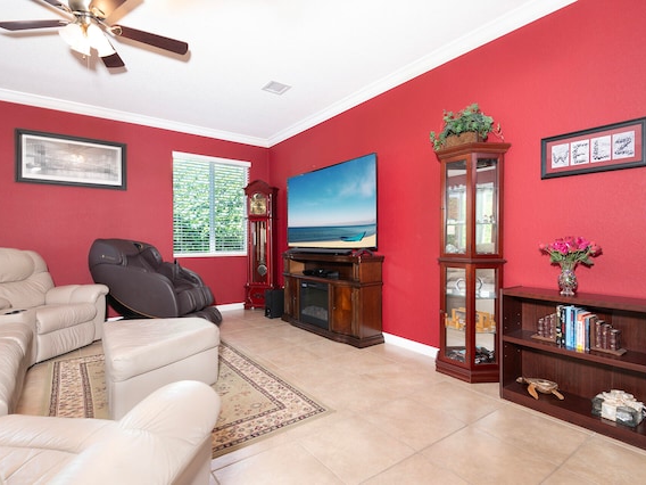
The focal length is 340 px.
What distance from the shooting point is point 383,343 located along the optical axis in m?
3.66

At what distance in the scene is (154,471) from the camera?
740 millimetres

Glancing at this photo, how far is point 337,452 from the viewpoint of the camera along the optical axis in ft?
5.81

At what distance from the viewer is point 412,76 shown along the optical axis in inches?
133

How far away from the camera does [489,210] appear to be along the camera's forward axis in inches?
107

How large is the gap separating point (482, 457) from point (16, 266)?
431cm

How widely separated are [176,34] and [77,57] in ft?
3.66

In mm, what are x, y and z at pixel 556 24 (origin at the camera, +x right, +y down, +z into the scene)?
(1623, -1516, 2428)

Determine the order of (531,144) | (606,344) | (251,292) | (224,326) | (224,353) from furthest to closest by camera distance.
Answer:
(251,292)
(224,326)
(224,353)
(531,144)
(606,344)

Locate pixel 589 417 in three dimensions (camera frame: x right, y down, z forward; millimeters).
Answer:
(1532, 1004, 2013)

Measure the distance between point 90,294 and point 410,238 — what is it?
327cm

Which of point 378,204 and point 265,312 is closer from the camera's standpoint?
point 378,204

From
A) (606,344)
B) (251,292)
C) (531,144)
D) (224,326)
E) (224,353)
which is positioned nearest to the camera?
(606,344)

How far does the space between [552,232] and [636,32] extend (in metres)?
1.27

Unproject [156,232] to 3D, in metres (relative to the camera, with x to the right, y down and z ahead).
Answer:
(-2.31, -0.13, 4.68)

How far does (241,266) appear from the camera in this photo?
17.7 feet

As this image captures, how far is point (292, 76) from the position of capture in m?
3.53

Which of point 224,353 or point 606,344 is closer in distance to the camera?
point 606,344

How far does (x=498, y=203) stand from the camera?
8.85 ft

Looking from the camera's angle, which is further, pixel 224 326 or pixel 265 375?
pixel 224 326

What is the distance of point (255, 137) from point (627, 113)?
14.9ft

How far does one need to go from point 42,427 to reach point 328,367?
2.14 m

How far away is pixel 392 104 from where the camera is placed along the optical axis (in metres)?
3.59
